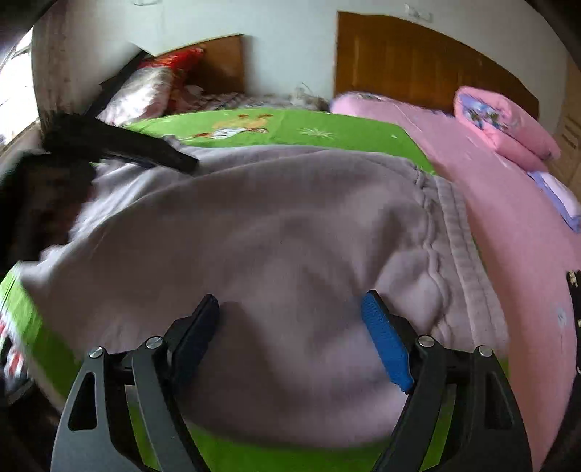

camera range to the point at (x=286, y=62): 113 cm
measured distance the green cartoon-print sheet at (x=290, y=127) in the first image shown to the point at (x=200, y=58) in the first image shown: 147 cm
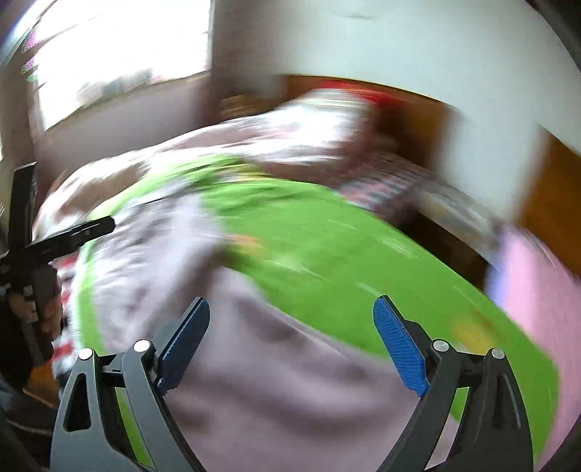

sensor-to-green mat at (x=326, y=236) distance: 37 cm
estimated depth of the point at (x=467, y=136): 91 cm
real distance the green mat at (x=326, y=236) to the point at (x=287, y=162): 60 cm
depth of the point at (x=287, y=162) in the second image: 87 cm
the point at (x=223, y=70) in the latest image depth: 159 cm
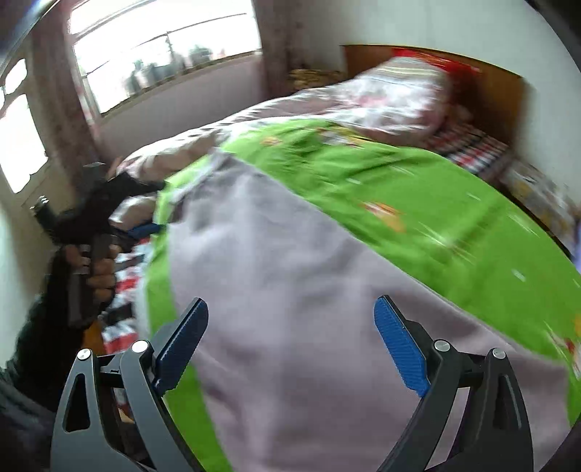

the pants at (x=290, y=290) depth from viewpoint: 19 cm
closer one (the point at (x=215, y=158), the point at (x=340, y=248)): The point at (x=340, y=248)
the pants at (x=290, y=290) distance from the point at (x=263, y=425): 12 cm
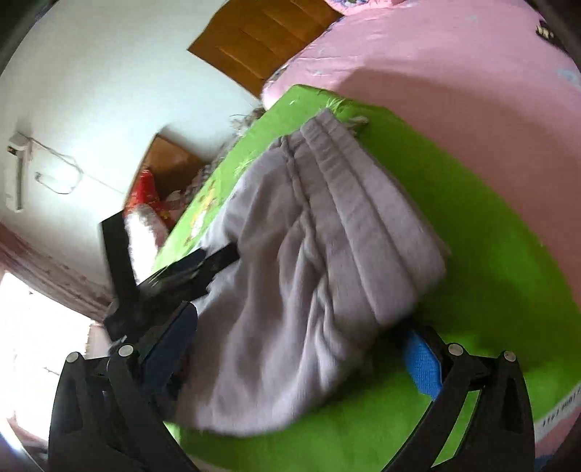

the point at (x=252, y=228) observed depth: 18 cm
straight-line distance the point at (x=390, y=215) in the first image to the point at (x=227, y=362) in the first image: 14 cm
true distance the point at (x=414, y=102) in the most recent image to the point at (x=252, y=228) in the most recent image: 32 cm
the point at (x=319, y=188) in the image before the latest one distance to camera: 29 cm
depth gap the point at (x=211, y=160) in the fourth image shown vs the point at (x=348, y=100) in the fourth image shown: 131 cm
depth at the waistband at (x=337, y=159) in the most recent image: 15 cm
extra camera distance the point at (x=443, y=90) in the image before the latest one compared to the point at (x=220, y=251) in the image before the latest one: 47 cm
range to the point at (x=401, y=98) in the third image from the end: 108 cm
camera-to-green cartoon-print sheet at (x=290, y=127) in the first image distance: 32 cm
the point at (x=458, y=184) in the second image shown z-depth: 109 cm
